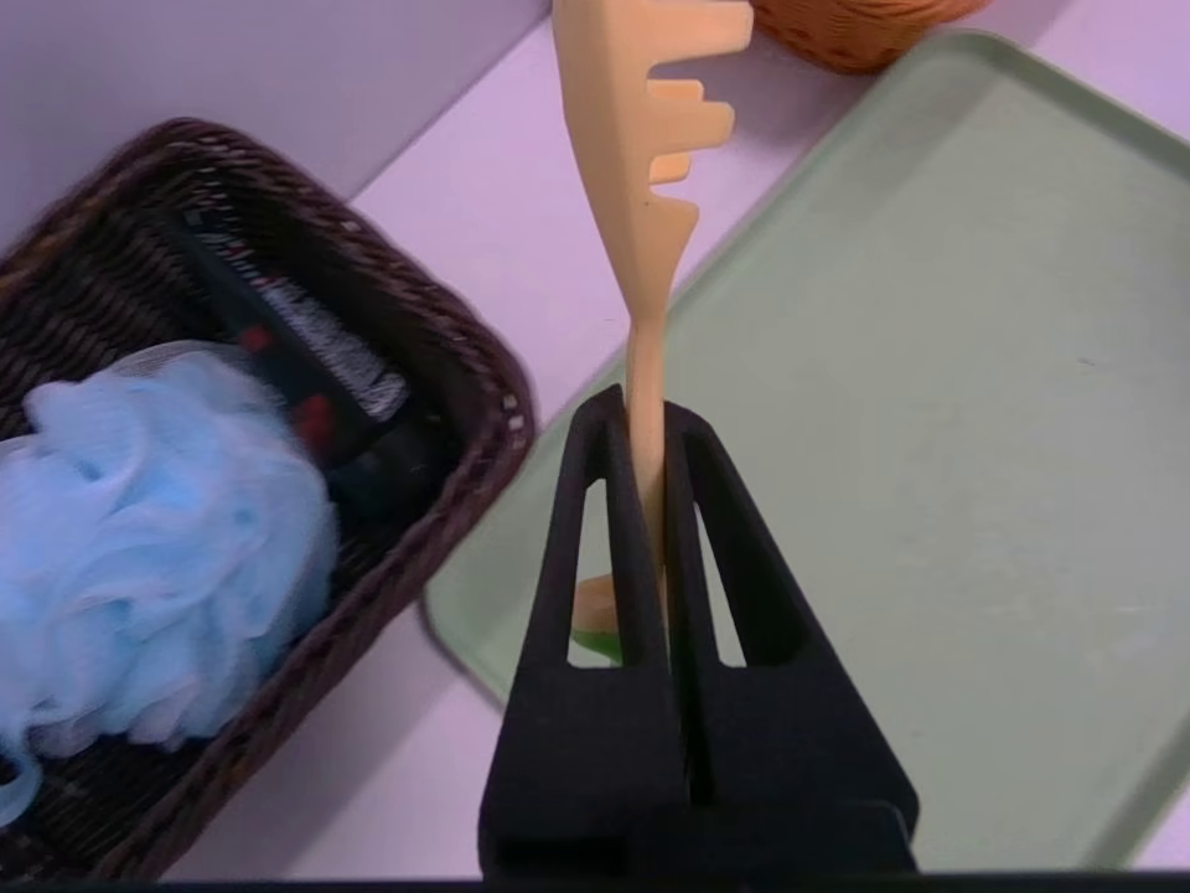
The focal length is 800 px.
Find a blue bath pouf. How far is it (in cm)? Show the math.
Location: (134, 547)
Edges: (27, 394), (179, 746)
Size in the image = √((179 − 27)² + (746 − 394)²) = 383 px
True size ≈ 12.9 cm
Distance = focal length × true size / size in the image = 800 × 12.9 / 383 = 26.9 cm
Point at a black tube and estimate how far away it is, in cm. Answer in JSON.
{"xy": [306, 361], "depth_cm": 28.7}
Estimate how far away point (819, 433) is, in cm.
34.6
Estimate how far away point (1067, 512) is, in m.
0.32
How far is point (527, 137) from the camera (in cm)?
41.7
